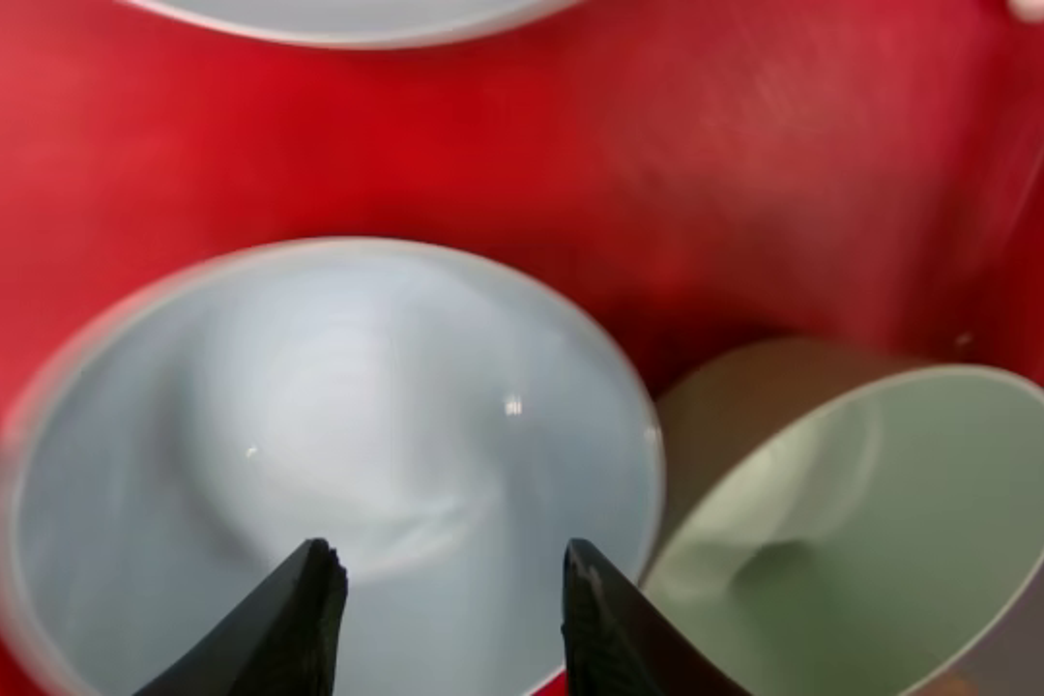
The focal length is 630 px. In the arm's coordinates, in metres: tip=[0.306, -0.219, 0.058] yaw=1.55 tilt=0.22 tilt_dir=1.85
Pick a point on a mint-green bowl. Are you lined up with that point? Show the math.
Mint-green bowl: pixel (880, 522)
Spot straight below the gripper: (397, 392)
Gap right in the image: about 0.146 m
Gap up in the image: about -0.052 m
Image right, in the arm's axes = (cos(yaw), sin(yaw)) = (cos(1.55), sin(1.55)) = (0.021, 1.000)
Image up, in the arm's axes = (-sin(yaw), cos(yaw)) = (-1.000, 0.021)
Move = gap right * image right + gap up * image up = 0.146 * (0.021, 1.000) + (-0.052) * (-1.000, 0.021) = (0.055, 0.145) m
Goal = tip + move = (0.306, -0.219) + (0.055, 0.145) = (0.361, -0.074) m
Distance to move = sqrt(0.055^2 + 0.145^2) = 0.155 m
Lined up (within 0.02 m)? 0.155 >= 0.02, so no
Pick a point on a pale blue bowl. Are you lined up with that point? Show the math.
Pale blue bowl: pixel (318, 445)
Spot straight below the gripper: (397, 392)
Gap right in the image: about -0.020 m
Gap up in the image: about -0.012 m
Image right, in the arm's axes = (cos(yaw), sin(yaw)) = (cos(1.55), sin(1.55)) = (0.021, 1.000)
Image up, in the arm's axes = (-sin(yaw), cos(yaw)) = (-1.000, 0.021)
Move = gap right * image right + gap up * image up = -0.020 * (0.021, 1.000) + (-0.012) * (-1.000, 0.021) = (0.012, -0.020) m
Goal = tip + move = (0.306, -0.219) + (0.012, -0.020) = (0.318, -0.239) m
Distance to move = sqrt(0.012^2 + (-0.020)^2) = 0.023 m
Lined up (within 0.02 m)? 0.023 >= 0.02, so no
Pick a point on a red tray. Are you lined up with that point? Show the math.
Red tray: pixel (706, 174)
Spot straight below the gripper: (397, 392)
Gap right in the image: about 0.076 m
Gap up in the image: about 0.050 m
Image right, in the arm's axes = (cos(yaw), sin(yaw)) = (cos(1.55), sin(1.55)) = (0.021, 1.000)
Image up, in the arm's axes = (-sin(yaw), cos(yaw)) = (-1.000, 0.021)
Move = gap right * image right + gap up * image up = 0.076 * (0.021, 1.000) + 0.050 * (-1.000, 0.021) = (-0.048, 0.077) m
Goal = tip + move = (0.306, -0.219) + (-0.048, 0.077) = (0.258, -0.142) m
Distance to move = sqrt((-0.048)^2 + 0.077^2) = 0.091 m
Lined up (within 0.02 m)? 0.091 >= 0.02, so no
